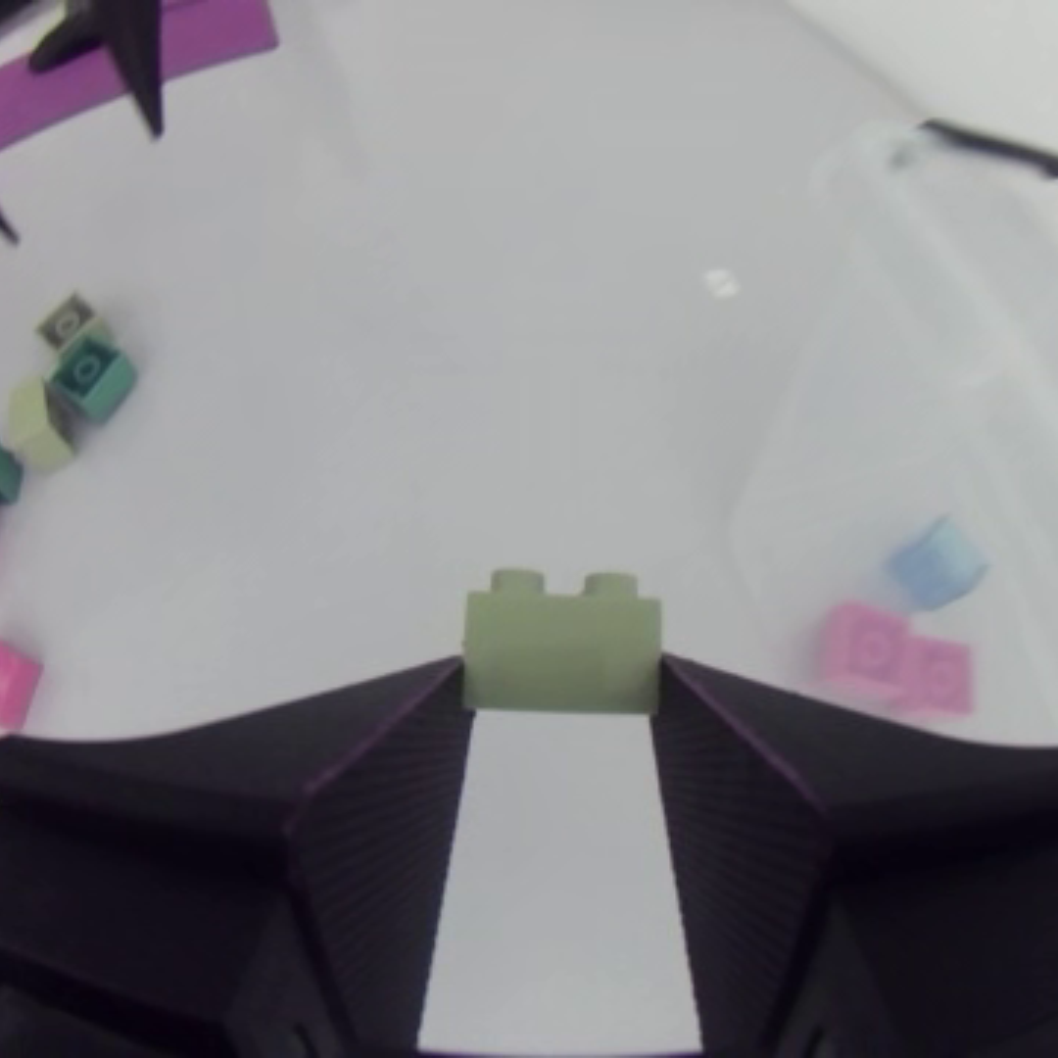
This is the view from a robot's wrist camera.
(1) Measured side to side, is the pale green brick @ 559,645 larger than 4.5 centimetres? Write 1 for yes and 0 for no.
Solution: 0
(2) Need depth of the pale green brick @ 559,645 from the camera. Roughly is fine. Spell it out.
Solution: ten centimetres
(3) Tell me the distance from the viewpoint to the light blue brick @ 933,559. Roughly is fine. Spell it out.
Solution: fifteen centimetres
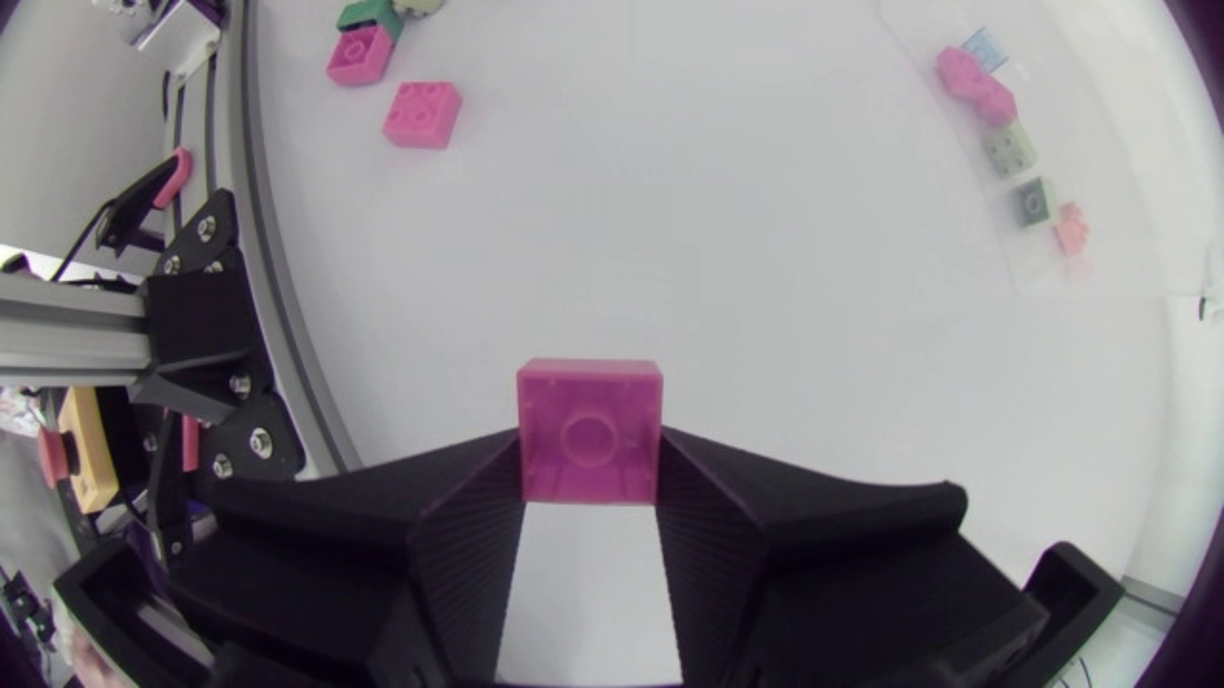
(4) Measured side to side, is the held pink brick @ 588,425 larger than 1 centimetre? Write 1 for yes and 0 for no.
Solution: 1
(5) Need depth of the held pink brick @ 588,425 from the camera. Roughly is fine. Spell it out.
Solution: nine centimetres
